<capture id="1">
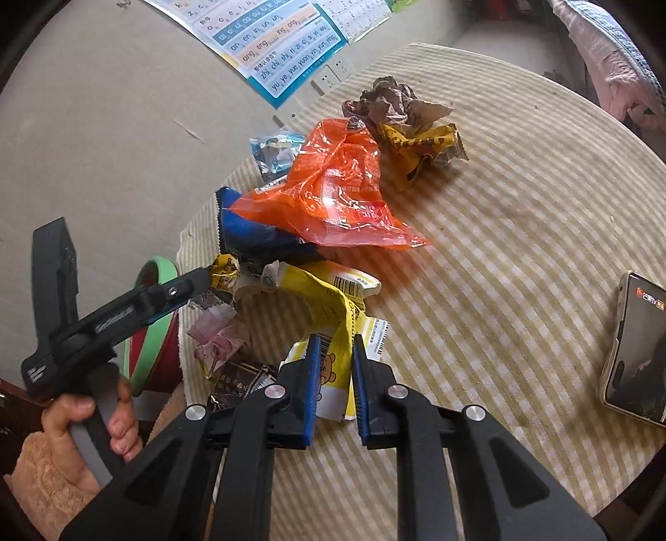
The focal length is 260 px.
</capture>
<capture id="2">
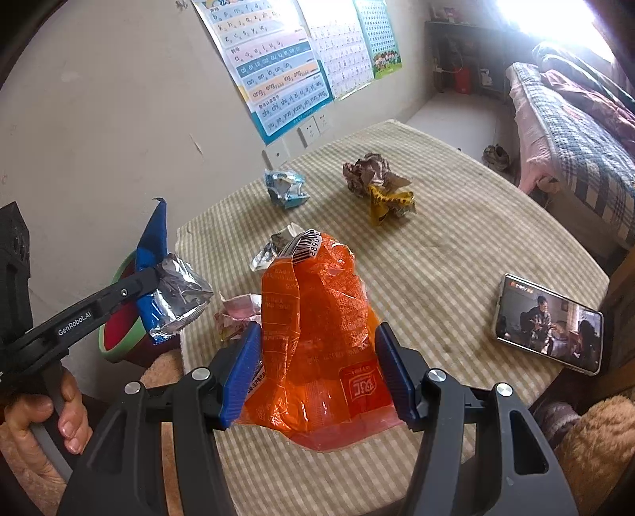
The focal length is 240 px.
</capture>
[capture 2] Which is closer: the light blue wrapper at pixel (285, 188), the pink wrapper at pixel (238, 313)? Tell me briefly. The pink wrapper.
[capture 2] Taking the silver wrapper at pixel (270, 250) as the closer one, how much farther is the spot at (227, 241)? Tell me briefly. About 9.3 centimetres.
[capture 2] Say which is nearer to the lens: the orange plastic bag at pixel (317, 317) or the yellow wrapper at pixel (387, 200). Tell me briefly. Should be the orange plastic bag.
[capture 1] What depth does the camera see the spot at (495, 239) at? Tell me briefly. Depth: 13.1 centimetres.
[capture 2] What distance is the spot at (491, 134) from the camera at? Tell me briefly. Close to 102.5 centimetres.
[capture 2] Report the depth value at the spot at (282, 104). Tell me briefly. 66.5 centimetres or so.
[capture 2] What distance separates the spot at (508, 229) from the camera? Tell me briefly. Depth: 23.4 centimetres.
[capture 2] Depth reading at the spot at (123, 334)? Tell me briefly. About 39.2 centimetres from the camera.
